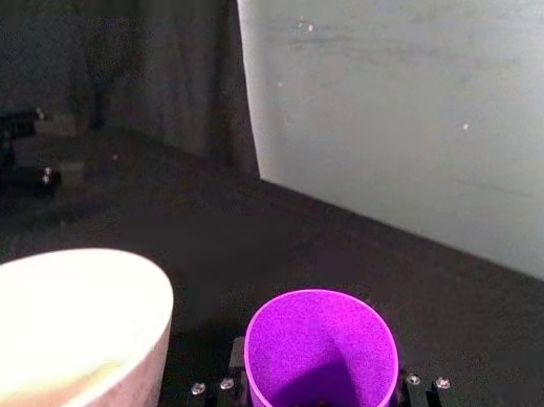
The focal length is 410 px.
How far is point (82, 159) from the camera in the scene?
0.663 meters

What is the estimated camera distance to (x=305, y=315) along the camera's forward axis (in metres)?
0.159

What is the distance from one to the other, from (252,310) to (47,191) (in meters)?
0.187

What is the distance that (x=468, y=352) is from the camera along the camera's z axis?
28.4cm

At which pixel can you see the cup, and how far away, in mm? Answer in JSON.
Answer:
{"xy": [320, 362], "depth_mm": 165}

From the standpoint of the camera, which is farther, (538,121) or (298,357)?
(538,121)

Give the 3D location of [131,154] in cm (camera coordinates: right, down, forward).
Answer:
(-22.7, -8.0, 67.5)

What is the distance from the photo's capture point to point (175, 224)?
459mm

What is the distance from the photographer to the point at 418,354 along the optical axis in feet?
0.939

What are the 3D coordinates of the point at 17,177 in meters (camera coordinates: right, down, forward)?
(-0.195, -0.020, 0.321)

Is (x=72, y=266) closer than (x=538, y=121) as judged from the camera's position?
Yes

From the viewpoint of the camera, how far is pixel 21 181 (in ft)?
1.054

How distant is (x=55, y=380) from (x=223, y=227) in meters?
0.228

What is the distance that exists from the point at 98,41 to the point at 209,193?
45.3 cm

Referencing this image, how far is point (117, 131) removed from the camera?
0.806 meters

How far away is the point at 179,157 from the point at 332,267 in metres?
0.364

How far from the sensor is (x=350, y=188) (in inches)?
32.82
